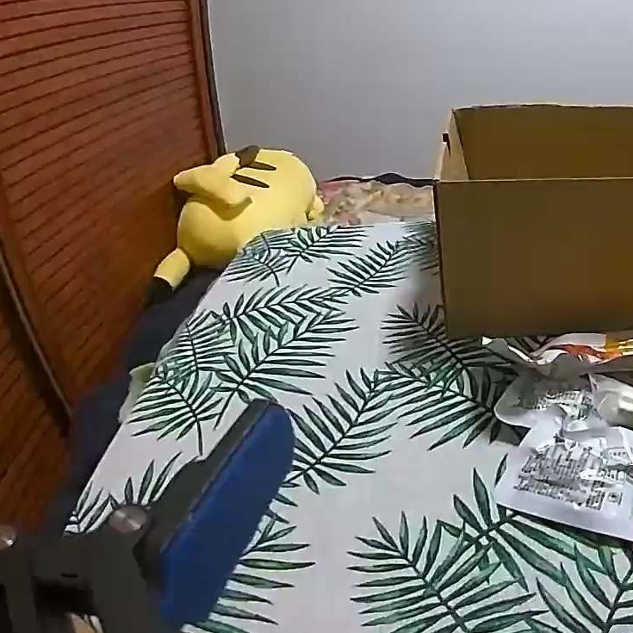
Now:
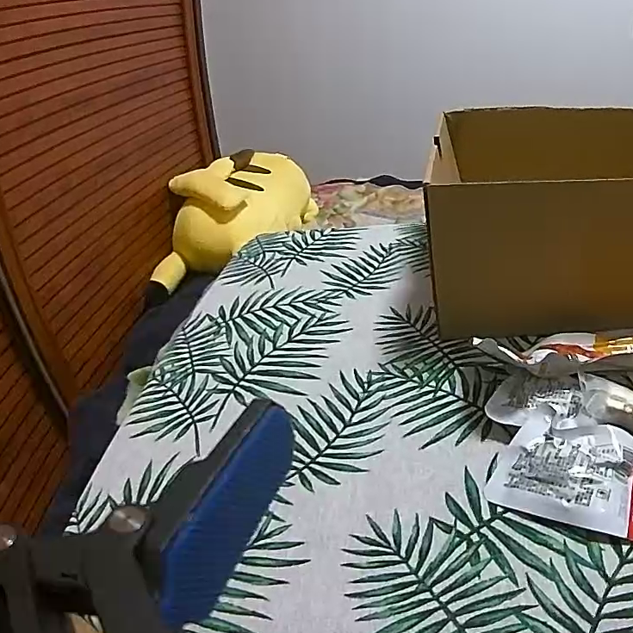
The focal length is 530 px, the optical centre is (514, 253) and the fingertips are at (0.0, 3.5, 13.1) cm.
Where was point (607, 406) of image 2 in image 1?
[619, 407]
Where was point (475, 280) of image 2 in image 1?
[484, 279]
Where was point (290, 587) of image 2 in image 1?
[294, 590]
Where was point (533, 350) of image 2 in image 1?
[543, 350]
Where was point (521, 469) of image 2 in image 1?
[531, 472]
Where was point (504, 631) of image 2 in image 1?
out of view
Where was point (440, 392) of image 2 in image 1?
[448, 392]
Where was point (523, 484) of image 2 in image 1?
[533, 487]
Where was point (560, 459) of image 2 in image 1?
[570, 461]
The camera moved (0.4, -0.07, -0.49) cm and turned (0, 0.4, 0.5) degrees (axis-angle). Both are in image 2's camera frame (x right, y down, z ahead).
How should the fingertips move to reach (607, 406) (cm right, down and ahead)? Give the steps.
Same point in image 1: (619, 407)
Lens distortion: small
With the camera's turn undone = (619, 407) rotated by (0, -0.4, -0.5) degrees = (616, 406)
Shift in x = 616 - 607 = 9 px, too small to triangulate
Depth ~ 28.6 cm
Right of the camera ~ 5.2 cm
Down from the camera ~ 8.6 cm
From the fingertips = (right, down, depth) - fingertips = (5.2, 8.6, 28.6) - (0.0, 3.5, 13.1) = (5.2, 5.1, 15.5) cm
Would closing now pinch that exact spot? no
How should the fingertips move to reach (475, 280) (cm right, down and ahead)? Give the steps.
Same point in image 1: (484, 279)
Lens distortion: small
With the camera's turn undone = (484, 279) rotated by (0, -0.4, -0.5) degrees = (481, 279)
Shift in x = 481 - 475 = 6 px, too small to triangulate
Depth ~ 36.3 cm
Right of the camera = (x - centre x) * depth / focal length = (475 - 514) * 36.3 / 530 = -2.7 cm
Down from the camera = (y - centre y) * depth / focal length = (280 - 253) * 36.3 / 530 = 1.8 cm
From the fingertips = (right, down, depth) - fingertips = (-2.7, 1.8, 36.3) - (0.0, 3.5, 13.1) = (-2.7, -1.7, 23.2) cm
Would closing now pinch that exact spot? no
